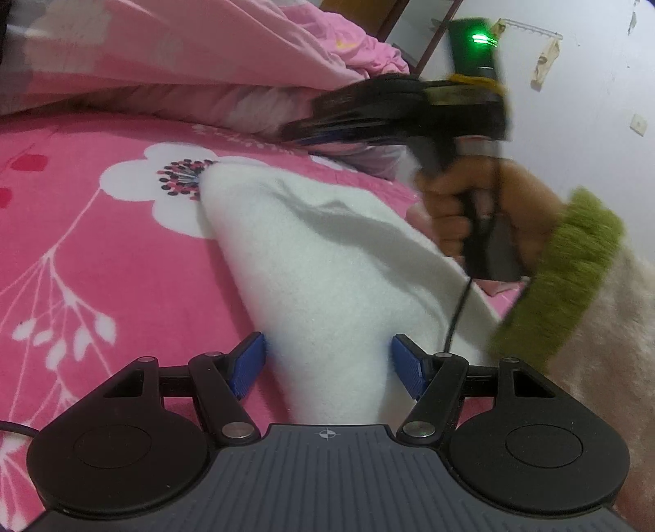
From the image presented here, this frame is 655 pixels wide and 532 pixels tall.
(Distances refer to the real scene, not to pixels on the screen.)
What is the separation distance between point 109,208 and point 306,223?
0.558 feet

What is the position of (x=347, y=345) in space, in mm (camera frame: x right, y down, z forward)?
(8, 36, 135)

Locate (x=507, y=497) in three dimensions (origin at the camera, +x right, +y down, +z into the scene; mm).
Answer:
(31, 41, 35)

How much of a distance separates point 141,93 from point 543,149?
1533mm

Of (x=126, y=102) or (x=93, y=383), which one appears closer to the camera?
(x=93, y=383)

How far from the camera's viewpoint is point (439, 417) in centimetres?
6.3

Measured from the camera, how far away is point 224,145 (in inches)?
17.23

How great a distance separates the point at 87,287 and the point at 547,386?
220 mm

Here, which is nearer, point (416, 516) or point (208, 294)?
point (416, 516)

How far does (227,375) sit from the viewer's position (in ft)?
0.308

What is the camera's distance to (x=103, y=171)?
23.9cm

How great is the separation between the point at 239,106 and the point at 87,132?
0.895 feet

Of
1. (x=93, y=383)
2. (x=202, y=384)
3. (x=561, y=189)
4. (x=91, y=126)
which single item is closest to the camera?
(x=202, y=384)

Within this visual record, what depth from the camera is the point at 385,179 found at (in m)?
0.826

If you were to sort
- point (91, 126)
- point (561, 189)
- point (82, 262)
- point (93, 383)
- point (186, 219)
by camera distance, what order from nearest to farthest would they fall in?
1. point (93, 383)
2. point (82, 262)
3. point (186, 219)
4. point (91, 126)
5. point (561, 189)

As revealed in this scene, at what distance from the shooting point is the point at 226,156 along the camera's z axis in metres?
0.409

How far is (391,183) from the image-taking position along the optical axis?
0.808 m

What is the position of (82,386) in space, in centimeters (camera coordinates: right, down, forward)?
(-11.0, 5.3, 9.4)

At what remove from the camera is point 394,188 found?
0.784 metres

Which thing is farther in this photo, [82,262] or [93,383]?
[82,262]

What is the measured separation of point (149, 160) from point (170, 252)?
17.8 centimetres

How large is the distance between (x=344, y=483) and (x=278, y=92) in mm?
588

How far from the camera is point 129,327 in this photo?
0.446 ft
